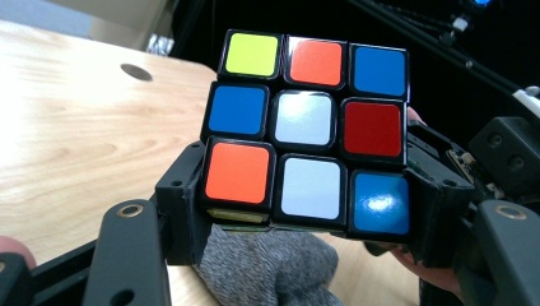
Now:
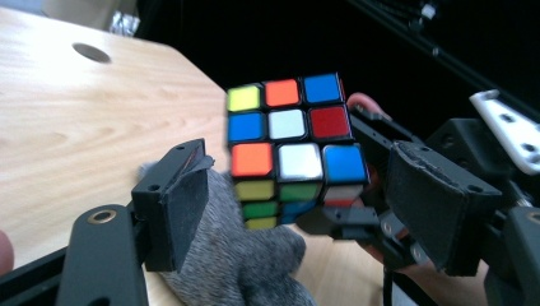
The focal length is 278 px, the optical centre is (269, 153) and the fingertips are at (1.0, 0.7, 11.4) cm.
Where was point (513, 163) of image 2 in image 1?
out of view
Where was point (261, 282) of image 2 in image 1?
[295, 291]
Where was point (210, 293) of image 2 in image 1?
[249, 297]
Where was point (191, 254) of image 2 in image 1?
[230, 259]
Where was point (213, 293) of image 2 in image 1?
[252, 297]
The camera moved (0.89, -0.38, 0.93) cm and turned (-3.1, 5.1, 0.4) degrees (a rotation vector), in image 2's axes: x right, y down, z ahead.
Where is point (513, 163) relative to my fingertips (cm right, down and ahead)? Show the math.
Match in image 1: out of view, so can't triangulate
Estimated depth ≈ 15.7 cm
Right of the camera ≈ 14.0 cm
Down from the camera ≈ 0.6 cm
Offset = (right, down, depth) - fingertips = (14.0, 0.6, 15.7) - (1.0, 0.7, 11.4) = (13.0, -0.1, 4.3) cm
Between the fingers? no
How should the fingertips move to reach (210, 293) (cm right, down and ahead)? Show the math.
Match in image 1: (249, 297)
Lens distortion: small
With the camera's turn undone = (249, 297) rotated by (3.1, -5.1, -0.4) degrees = (226, 280)
Parallax in x = 226 - 210 = 16 px
Pixels from centre = 226 - 269 = -43 px
Depth = (focal length × move right - pixels from centre × move ahead) / parallax = (278 × 0.89 - (-43) × 0.93) / 16 = (247.42 - (-39.99)) / 16 = 287.41 / 16 = 18.0 cm
Right of the camera ≈ -3.8 cm
Down from the camera ≈ 9.3 cm
Offset = (right, down, depth) - fingertips = (-3.8, 9.3, 18.0) - (1.0, 0.7, 11.4) = (-4.8, 8.6, 6.6) cm
Between the fingers? no
